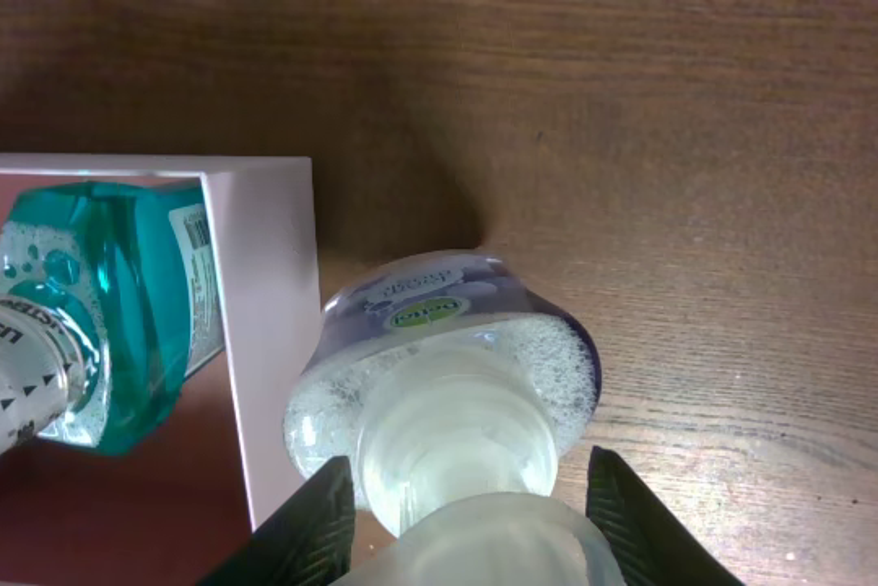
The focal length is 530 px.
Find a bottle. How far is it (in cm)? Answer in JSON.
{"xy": [70, 352], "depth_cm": 12.3}
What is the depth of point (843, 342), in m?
0.25
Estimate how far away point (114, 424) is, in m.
0.14
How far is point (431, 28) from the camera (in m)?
0.23
